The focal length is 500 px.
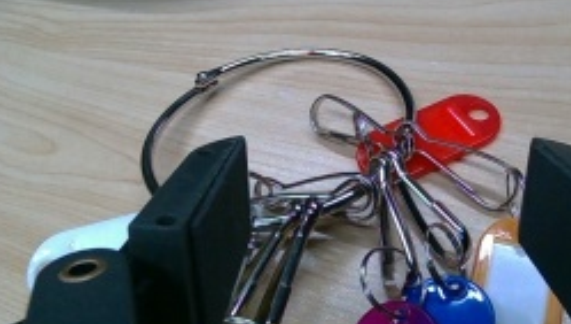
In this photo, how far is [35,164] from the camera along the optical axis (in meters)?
0.19

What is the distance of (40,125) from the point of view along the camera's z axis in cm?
20.4

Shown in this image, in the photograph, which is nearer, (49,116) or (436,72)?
(436,72)

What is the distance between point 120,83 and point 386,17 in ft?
0.36

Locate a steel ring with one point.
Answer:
[262,72]

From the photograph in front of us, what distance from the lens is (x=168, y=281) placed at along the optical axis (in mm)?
71

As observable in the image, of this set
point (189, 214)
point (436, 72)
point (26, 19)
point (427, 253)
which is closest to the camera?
point (189, 214)

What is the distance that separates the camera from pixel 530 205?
0.09 m

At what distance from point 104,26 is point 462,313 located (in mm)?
203

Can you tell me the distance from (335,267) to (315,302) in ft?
0.04

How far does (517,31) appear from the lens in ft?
0.57

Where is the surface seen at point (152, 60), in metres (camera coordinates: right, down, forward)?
(-0.054, -0.042, 0.214)

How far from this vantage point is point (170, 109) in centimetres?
18.0

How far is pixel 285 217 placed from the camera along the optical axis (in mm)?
130

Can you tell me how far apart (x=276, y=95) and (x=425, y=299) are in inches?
3.74

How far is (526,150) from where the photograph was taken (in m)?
0.14

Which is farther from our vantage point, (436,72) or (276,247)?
(436,72)

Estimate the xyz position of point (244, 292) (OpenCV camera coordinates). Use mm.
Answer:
(-10, 32, 126)
